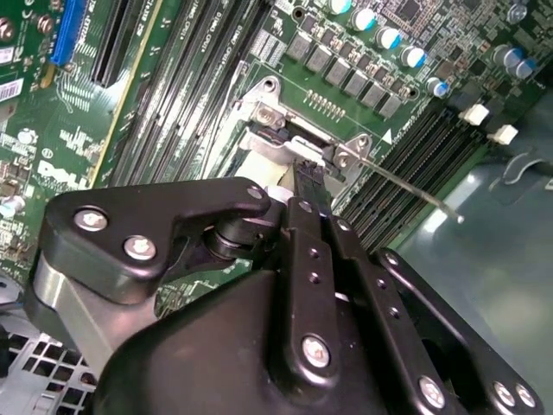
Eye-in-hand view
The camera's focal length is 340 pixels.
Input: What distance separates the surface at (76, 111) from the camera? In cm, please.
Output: Maybe 16.5 centimetres.
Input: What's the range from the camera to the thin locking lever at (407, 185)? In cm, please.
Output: It's about 18.7 centimetres away.
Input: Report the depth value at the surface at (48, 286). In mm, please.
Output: Depth: 71 millimetres.
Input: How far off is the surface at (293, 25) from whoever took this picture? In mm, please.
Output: About 148 millimetres from the camera.
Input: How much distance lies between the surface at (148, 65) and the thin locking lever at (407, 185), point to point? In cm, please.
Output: Approximately 14.1 centimetres.
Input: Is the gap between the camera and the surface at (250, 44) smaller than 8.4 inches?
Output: yes
